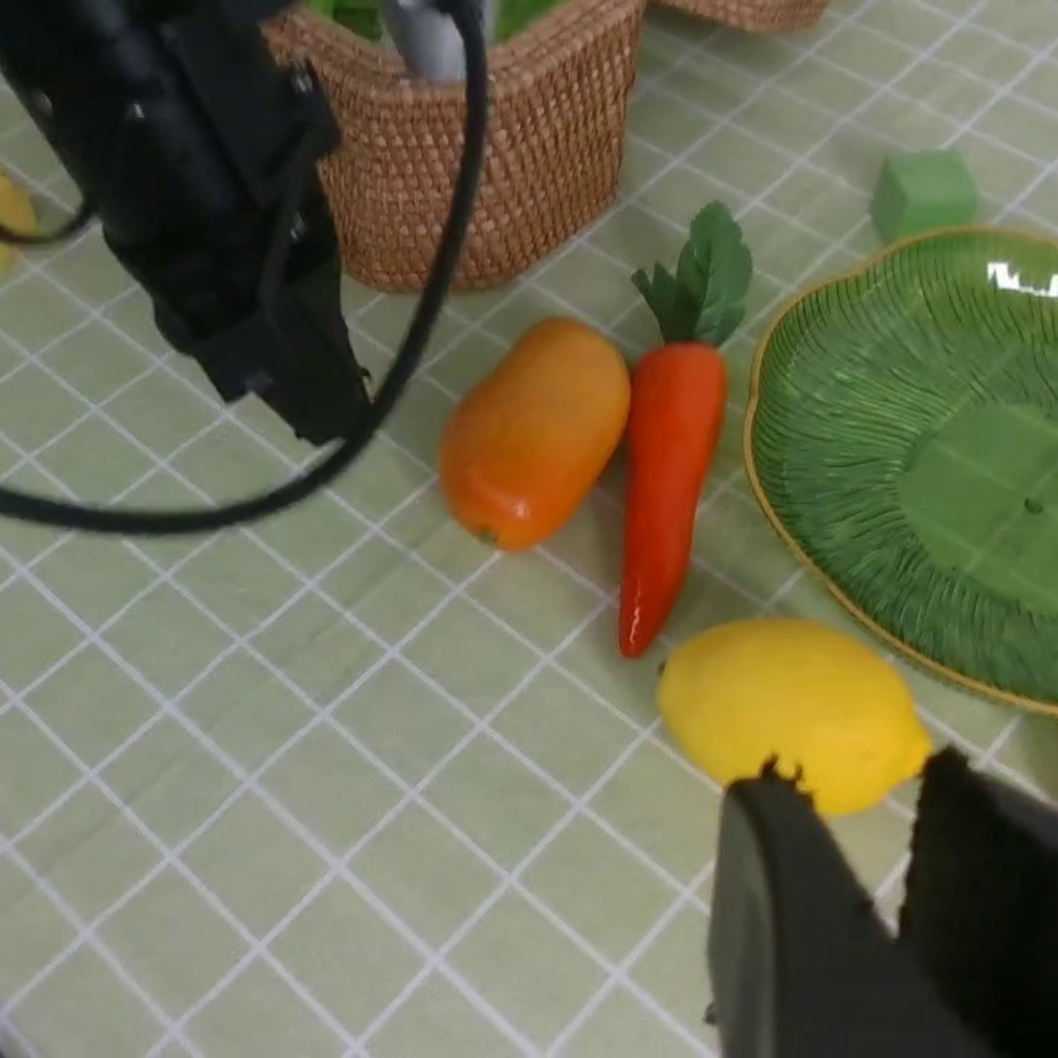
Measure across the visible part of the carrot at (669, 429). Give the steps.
True size ≈ 3.8 cm
Edge pixels: (627, 421), (718, 439)
Apparent size = √((718 − 627)² + (439 − 421)²) = 93 px
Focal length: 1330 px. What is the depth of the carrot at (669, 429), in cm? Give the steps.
Depth = focal length × true size / apparent size = 1330 × 3.8 / 93 = 54.3 cm
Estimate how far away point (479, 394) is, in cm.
55.7
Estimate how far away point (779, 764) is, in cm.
45.1
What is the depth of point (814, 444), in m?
0.572
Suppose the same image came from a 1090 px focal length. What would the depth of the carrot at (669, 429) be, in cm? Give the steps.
Depth = focal length × true size / apparent size = 1090 × 3.8 / 93 = 44.5 cm
